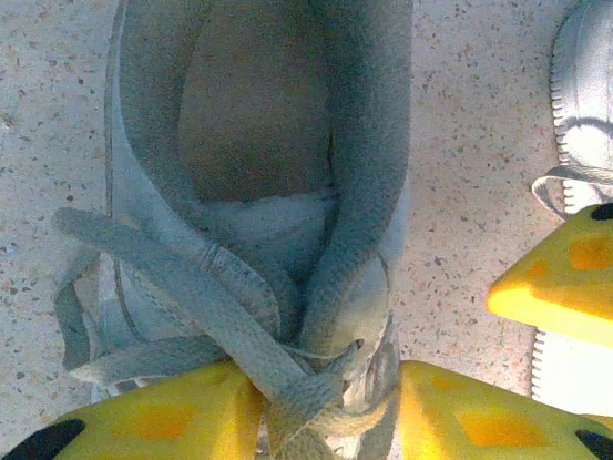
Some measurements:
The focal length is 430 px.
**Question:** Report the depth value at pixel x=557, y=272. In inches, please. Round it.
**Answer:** 5in

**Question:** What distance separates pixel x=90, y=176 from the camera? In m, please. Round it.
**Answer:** 0.17m

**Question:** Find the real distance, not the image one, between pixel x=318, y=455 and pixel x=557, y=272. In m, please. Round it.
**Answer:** 0.08m

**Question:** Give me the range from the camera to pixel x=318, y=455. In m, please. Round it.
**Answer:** 0.09m

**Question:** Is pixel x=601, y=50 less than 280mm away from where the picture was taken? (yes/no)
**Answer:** Yes

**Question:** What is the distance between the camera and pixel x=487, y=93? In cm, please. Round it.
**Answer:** 22cm

